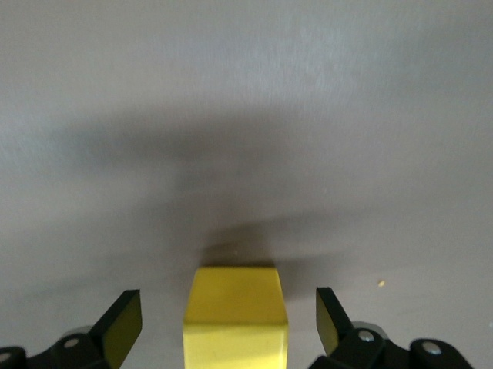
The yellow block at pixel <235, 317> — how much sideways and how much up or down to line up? Right 4 mm / down 1 mm.
